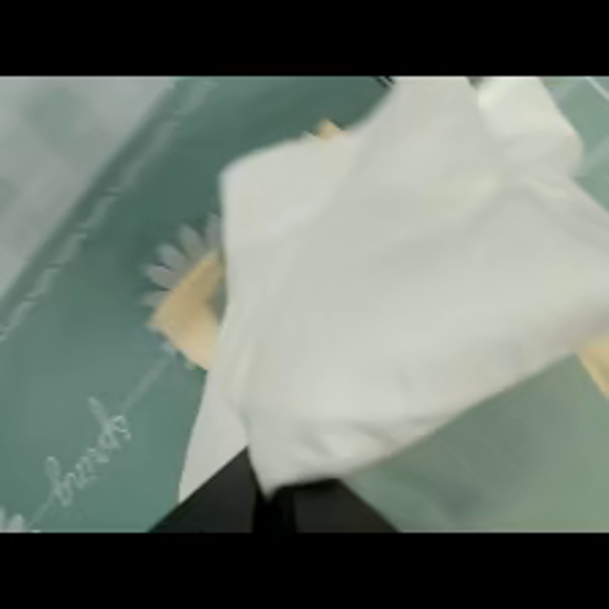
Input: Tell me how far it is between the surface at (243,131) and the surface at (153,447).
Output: 26.0 cm.
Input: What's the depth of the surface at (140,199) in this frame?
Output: 48.2 cm.
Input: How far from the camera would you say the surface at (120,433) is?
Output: 51.9 cm.
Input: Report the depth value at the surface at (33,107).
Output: 48.6 cm.
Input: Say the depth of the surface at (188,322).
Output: 49.2 cm.
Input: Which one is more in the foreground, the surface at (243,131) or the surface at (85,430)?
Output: The surface at (243,131).
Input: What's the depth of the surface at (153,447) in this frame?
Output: 51.6 cm.
